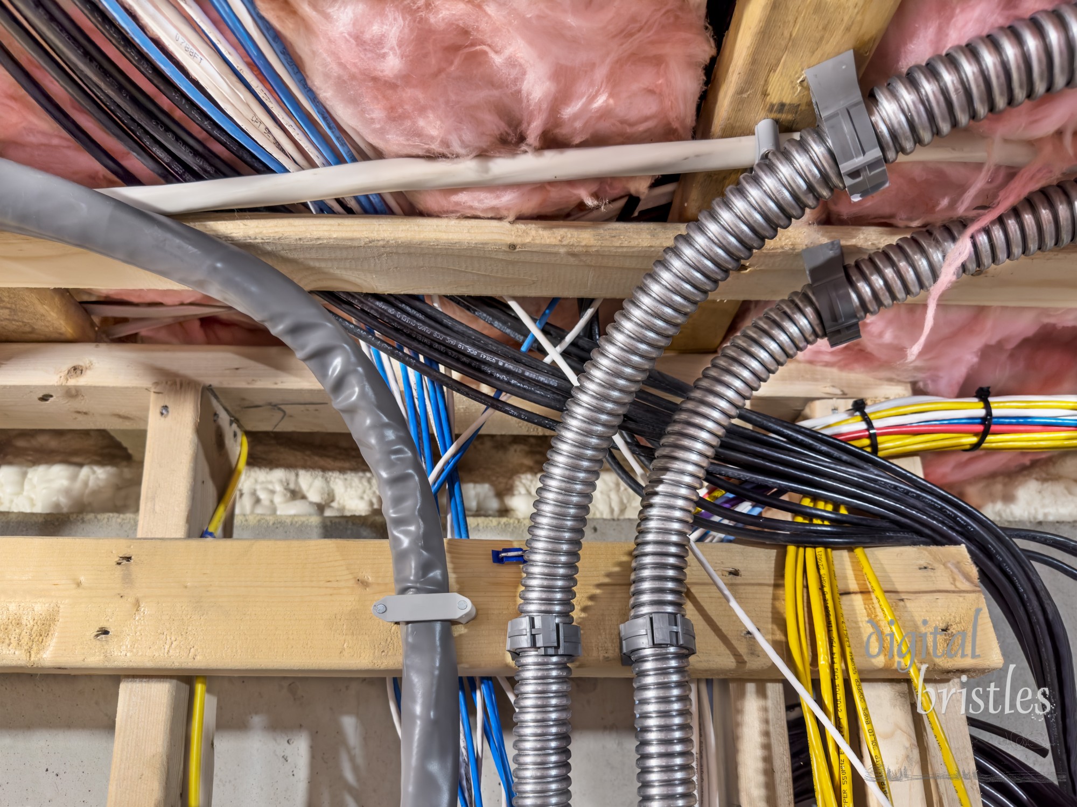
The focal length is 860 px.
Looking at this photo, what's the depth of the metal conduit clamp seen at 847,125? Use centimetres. The depth is 52.5 centimetres.
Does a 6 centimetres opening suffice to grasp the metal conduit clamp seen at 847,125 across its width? Yes.
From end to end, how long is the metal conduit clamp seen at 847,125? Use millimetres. I make the metal conduit clamp seen at 847,125 about 86 millimetres.
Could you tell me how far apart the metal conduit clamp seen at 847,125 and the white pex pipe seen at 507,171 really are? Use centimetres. Best guess: 21.7 centimetres.
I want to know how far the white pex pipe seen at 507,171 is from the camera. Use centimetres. 58.4 centimetres from the camera.
